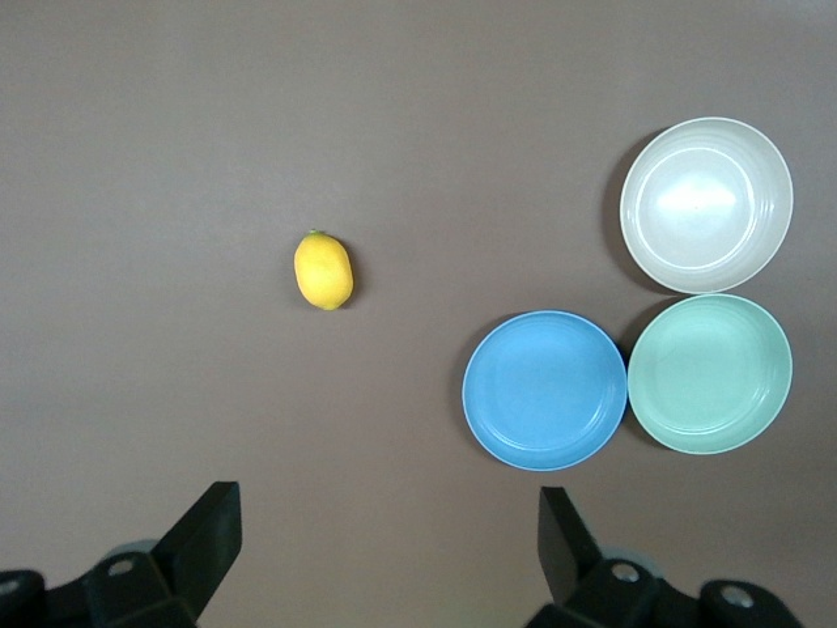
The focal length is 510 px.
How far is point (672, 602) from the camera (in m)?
0.10
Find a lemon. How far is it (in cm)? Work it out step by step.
Pixel: (321, 258)
Edge pixels: (323, 233), (323, 309)
Apparent size = 309 - 233 = 76 px
True size: about 8.4 cm
Distance from the camera = focal length * true size / apparent size = 510 * 8.4 / 76 = 56.4 cm
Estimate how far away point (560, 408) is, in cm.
62.4
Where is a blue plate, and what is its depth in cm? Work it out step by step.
Pixel: (544, 386)
Edge pixels: (463, 390), (625, 390)
Apparent size = 625 - 463 = 162 px
True size: about 19.4 cm
Distance from the camera = focal length * true size / apparent size = 510 * 19.4 / 162 = 61.1 cm
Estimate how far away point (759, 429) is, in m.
0.61
